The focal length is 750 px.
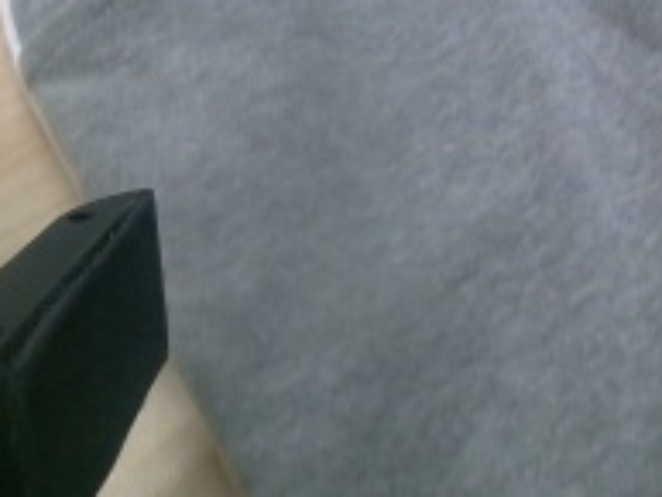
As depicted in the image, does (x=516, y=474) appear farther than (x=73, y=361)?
Yes

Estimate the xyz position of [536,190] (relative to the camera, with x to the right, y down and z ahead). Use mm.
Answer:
(44, -12, 155)

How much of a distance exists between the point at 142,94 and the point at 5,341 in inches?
4.11

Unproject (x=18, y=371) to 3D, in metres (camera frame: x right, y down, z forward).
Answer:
(-0.026, 0.010, 0.066)

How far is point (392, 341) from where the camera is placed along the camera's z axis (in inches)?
5.56

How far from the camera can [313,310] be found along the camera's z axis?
14.3 cm

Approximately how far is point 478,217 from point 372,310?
30 millimetres

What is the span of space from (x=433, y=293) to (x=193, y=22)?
80 millimetres

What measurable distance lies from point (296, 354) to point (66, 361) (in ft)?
0.226

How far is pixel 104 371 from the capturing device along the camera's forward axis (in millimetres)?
82

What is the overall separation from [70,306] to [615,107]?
13.3 centimetres

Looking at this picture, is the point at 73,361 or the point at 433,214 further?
the point at 433,214

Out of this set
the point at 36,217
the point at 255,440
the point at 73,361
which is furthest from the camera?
the point at 36,217

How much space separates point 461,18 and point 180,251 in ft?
0.278

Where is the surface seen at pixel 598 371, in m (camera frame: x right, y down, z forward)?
(0.051, 0.023, 0.141)

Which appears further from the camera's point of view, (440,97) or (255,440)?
(440,97)

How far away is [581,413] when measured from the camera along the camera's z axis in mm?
138

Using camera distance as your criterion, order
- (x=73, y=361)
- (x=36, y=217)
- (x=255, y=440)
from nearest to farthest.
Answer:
(x=73, y=361), (x=255, y=440), (x=36, y=217)

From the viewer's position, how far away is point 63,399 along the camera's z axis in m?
0.073

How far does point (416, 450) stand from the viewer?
13.5 cm

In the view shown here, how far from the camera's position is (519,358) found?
142 mm

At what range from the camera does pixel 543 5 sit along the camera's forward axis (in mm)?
175

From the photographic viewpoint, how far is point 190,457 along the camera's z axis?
135 mm
